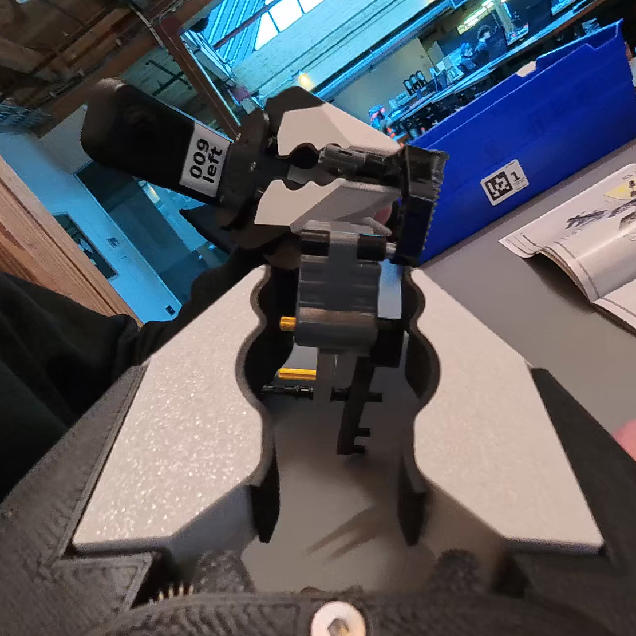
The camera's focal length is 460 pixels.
Give an estimate of the distance between the spot at 624,428 and the spot at 362,559. (Unit: cm) Roughly is fine.
12 cm
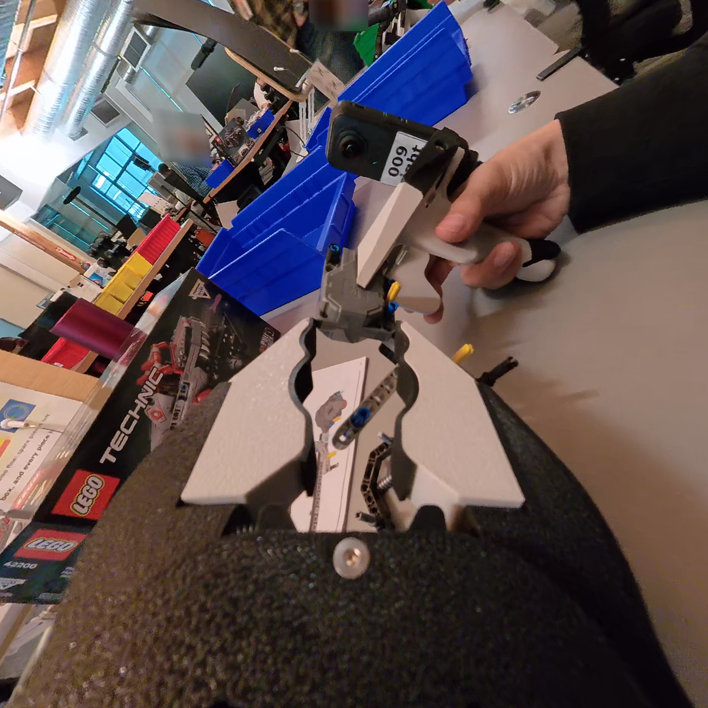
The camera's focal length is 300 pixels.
Give an estimate of the distance between the spot at 76,321 and the spot at 682,640. (Unit: cm) Roughly is fine.
60 cm
